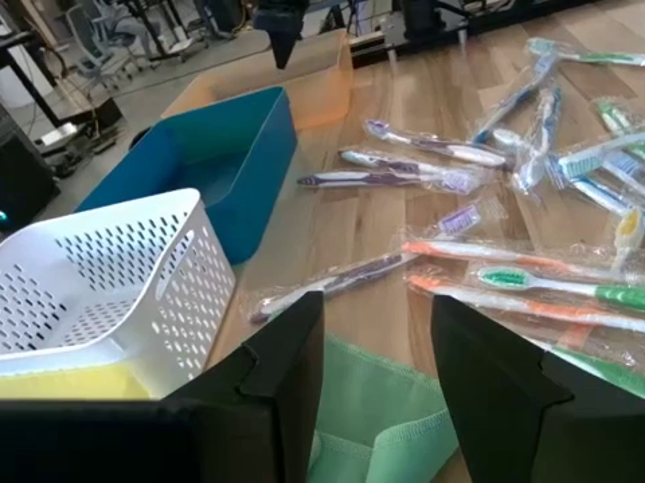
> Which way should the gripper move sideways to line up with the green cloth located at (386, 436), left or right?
right
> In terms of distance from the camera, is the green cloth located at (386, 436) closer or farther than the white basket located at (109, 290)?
closer
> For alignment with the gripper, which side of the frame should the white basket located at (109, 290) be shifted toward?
right
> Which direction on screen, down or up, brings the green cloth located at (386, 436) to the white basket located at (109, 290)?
up
